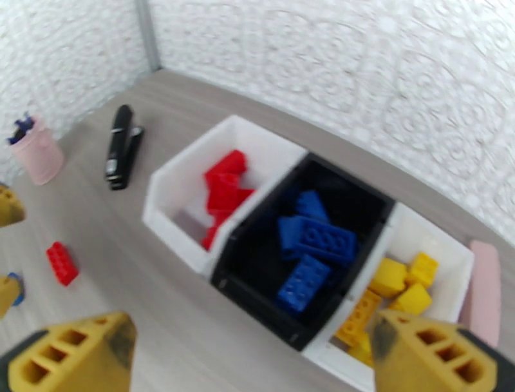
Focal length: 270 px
> Turned a quarter turn counterclockwise, would the red lego near x=65, y=271 sit above the yellow lego near x=387, y=284 in the picture?
Options: no | yes
no
> Nudging the yellow lego near x=387, y=284 so it sits further from the image's vertical centre line means moving it which way, left or right?
Options: left | right
right
